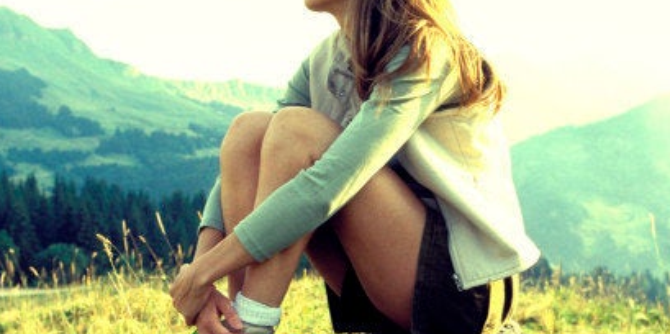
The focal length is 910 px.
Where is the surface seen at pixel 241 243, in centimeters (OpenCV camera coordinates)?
(-33, 27, 317)

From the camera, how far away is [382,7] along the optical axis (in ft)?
10.9

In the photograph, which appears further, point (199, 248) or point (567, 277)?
point (567, 277)

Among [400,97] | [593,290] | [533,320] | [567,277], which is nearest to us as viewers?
[400,97]

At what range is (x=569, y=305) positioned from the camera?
9507 mm

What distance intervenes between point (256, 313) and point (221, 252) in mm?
257

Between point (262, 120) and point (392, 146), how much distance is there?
61 centimetres

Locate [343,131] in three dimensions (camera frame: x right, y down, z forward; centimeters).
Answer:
(3, -13, 325)

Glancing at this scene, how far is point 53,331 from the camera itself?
776 cm

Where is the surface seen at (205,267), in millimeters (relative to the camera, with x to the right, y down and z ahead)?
(-467, 363, 3263)

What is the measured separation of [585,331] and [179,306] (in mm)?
5013

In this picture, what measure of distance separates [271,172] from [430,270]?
676 millimetres

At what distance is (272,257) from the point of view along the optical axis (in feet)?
10.7

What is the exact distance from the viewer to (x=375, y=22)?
11.0ft

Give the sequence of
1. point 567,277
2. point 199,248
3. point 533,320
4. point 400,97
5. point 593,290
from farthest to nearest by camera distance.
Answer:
point 567,277, point 593,290, point 533,320, point 199,248, point 400,97

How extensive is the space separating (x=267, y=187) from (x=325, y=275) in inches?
26.1

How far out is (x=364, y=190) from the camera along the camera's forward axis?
127 inches

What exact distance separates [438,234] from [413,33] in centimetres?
73

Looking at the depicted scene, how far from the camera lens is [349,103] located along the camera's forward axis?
3.67 meters

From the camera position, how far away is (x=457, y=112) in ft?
10.9

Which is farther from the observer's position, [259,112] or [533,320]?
[533,320]

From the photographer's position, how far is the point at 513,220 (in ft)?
11.0

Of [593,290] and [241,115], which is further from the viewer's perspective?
[593,290]
